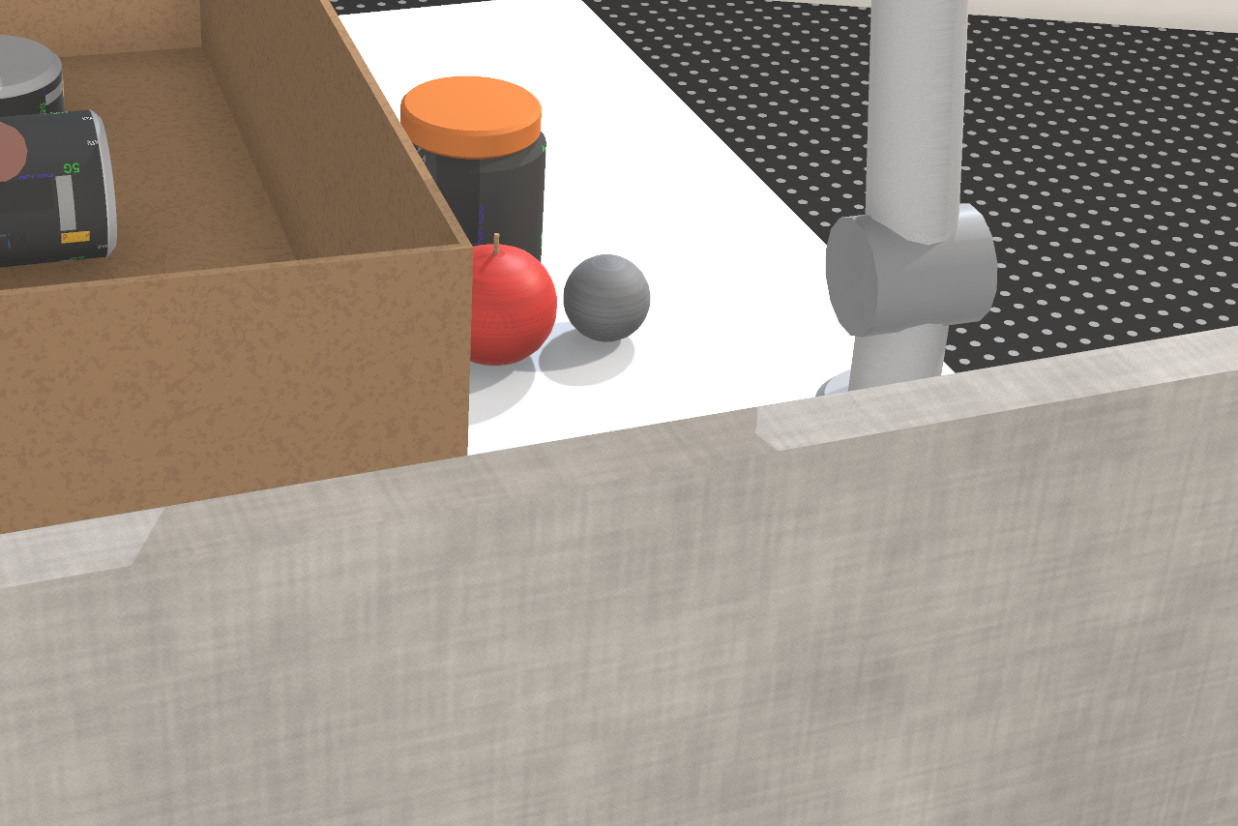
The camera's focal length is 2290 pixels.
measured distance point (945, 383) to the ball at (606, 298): 53.1 centimetres
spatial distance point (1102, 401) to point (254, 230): 70.1 centimetres
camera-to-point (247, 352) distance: 83.3 centimetres
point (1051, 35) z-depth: 392.9 centimetres
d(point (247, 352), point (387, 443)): 7.0 centimetres
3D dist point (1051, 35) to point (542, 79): 268.9 centimetres
